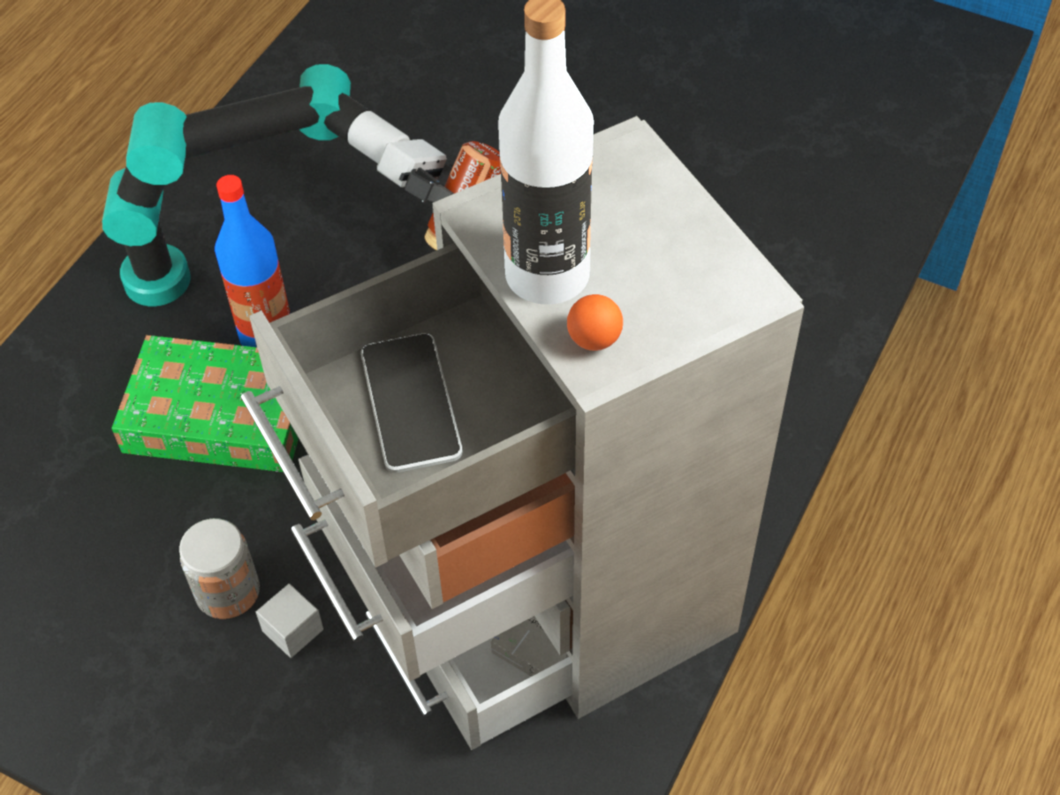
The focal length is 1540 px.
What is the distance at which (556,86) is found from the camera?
3.905 ft

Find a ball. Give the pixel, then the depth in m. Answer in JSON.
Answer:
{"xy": [594, 321], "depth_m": 1.301}

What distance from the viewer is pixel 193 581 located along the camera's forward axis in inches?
71.68

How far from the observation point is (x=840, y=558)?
8.755 ft

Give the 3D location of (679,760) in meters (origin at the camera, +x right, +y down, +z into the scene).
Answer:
(0.172, 0.417, 1.775)

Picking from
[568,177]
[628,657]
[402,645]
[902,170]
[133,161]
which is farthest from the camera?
[902,170]

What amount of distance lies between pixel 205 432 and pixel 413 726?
0.476m

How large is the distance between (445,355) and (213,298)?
79.8cm

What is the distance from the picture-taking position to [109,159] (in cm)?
325.8

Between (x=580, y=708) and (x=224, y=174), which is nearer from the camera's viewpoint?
(x=580, y=708)

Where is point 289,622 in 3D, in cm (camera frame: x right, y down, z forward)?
(-28.5, 26.6, 182.7)

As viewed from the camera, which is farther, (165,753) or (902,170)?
(902,170)

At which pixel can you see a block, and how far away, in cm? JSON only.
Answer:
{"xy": [290, 620], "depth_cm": 182.9}

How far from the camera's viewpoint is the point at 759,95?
240.9 centimetres

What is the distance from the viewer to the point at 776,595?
2.628 meters

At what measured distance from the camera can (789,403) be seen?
2066 mm

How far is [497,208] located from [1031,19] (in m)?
1.398

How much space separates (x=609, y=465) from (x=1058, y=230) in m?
2.016

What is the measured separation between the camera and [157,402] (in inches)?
79.18
